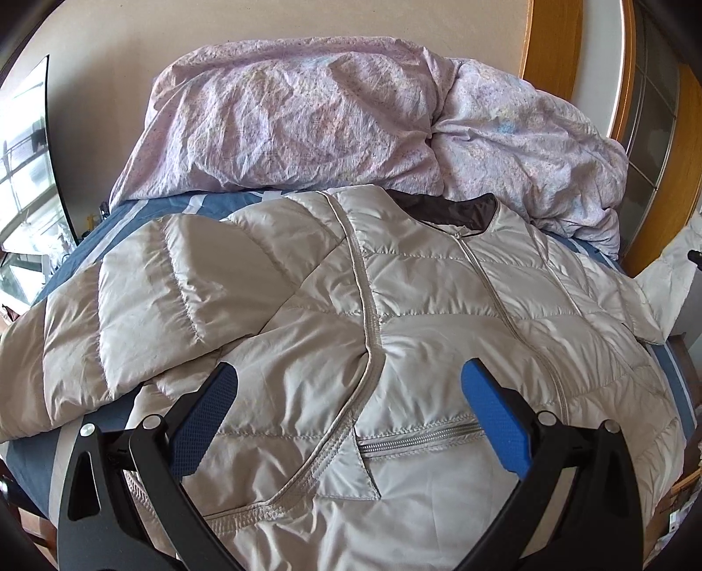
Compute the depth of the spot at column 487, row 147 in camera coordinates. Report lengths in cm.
Maybe 39.6 centimeters.
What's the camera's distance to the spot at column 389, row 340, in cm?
The camera is 18.7 centimeters from the spot at column 389, row 340.
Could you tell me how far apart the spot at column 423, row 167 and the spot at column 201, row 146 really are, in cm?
35.8 centimeters
